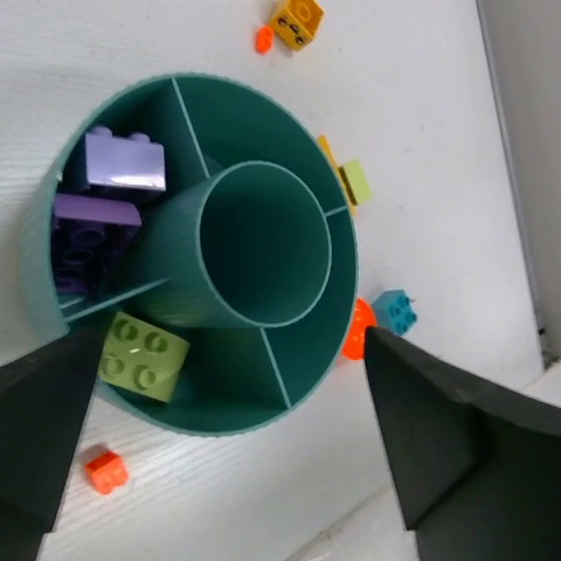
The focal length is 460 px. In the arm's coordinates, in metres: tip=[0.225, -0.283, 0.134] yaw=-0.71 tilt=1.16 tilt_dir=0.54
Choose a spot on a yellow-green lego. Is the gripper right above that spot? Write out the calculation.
Yellow-green lego: pixel (143, 357)
Going straight down, the gripper lands at: (137, 345)
Error right in the image ≈ 0.003 m
Error up in the image ≈ -0.004 m
Image right, in the arm's axes = (cos(yaw), sin(yaw)) = (cos(-0.71), sin(-0.71)) = (0.758, -0.652)
Image up, in the arm's axes = (-sin(yaw), cos(yaw)) = (0.652, 0.758)
Move = error right * image right + error up * image up = 0.003 * (0.758, -0.652) + (-0.004) * (0.652, 0.758) = (0.000, -0.005) m
New position = tip + move = (0.225, -0.283) + (0.000, -0.005) = (0.225, -0.288) m
Distance to move = sqrt(0.000^2 + (-0.005)^2) = 0.005 m
Lined up (within 0.02 m)? 0.005 < 0.02, so yes
